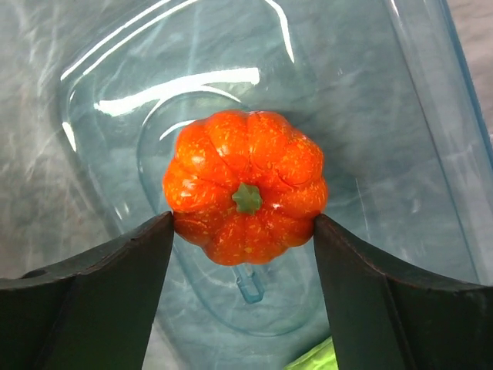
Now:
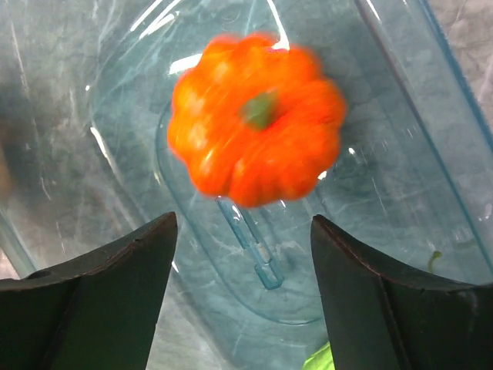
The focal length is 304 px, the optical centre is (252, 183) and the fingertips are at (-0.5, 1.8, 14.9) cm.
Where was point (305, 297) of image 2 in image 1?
[276, 311]
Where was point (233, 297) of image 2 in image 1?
[209, 315]
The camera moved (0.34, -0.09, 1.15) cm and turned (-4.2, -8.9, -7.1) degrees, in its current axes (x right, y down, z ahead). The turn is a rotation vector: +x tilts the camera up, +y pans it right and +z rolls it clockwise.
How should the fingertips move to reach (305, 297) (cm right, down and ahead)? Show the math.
Match in image 1: (276, 311)
Lens distortion: small
With the camera's turn undone = (276, 311) rotated by (4.2, 8.9, 7.1) degrees = (308, 293)
Disparity in y = 293 - 297 = -4 px, too small to triangulate
Depth by eye ≈ 20.9 cm
Right of the camera = (x - centre x) × depth / focal length = (305 - 252) × 20.9 / 304 = 3.6 cm
Down from the camera = (y - centre y) × depth / focal length = (297 - 183) × 20.9 / 304 = 7.8 cm
Offset = (right, down, depth) - fingertips = (3.6, 7.8, 20.9) - (-0.5, 1.8, 14.9) = (4.1, 6.0, 6.0) cm
Between the fingers? no
